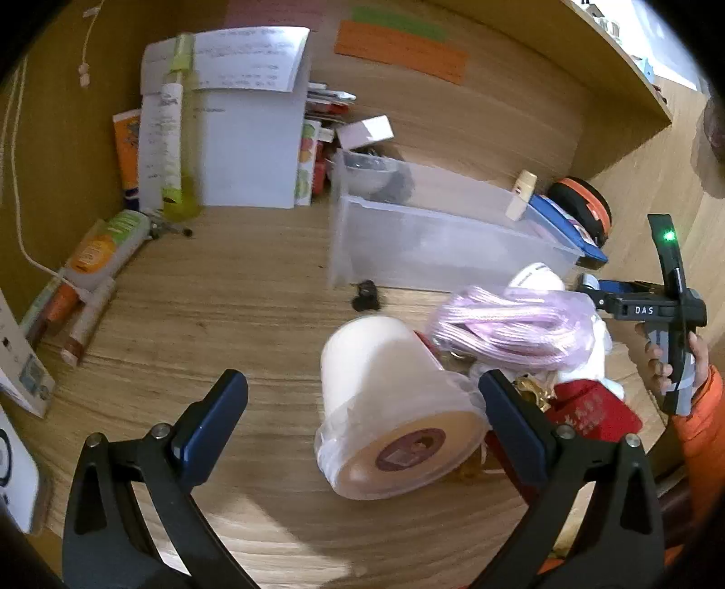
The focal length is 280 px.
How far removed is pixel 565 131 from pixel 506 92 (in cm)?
17.5

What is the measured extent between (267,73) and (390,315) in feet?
0.803

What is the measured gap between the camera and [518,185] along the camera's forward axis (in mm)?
441

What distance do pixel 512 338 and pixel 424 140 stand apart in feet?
1.269

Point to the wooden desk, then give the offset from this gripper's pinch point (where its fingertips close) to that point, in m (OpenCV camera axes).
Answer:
[254,290], offset (-0.084, -0.037, 0.074)

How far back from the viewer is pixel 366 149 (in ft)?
1.124

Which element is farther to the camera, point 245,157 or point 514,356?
point 245,157

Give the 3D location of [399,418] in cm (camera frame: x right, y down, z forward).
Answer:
(1.2, 3.9, 8.1)

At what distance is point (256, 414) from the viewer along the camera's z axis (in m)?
0.132

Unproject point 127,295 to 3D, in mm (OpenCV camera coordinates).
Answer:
(-192, 2, 168)

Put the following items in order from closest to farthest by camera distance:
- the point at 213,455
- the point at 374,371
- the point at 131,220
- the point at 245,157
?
the point at 213,455 < the point at 374,371 < the point at 131,220 < the point at 245,157

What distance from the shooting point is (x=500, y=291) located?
0.189 meters

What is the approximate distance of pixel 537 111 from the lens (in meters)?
0.369

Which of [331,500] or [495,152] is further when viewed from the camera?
[495,152]

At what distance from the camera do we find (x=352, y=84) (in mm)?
333

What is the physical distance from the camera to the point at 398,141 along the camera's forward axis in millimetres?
405

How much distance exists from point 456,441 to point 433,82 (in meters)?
0.469

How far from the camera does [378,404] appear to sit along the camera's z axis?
8.8 cm

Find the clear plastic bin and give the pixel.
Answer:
(435, 240)
